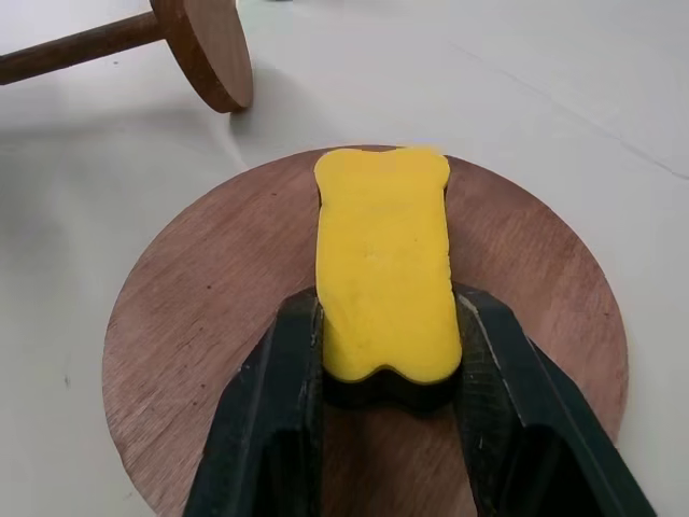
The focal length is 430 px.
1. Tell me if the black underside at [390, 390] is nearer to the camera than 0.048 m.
no
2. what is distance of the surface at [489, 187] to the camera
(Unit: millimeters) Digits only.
147
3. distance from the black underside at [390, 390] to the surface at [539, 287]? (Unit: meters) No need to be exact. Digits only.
0.06
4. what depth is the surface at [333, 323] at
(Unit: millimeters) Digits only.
86
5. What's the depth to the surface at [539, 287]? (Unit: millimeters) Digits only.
121
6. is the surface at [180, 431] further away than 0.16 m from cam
no
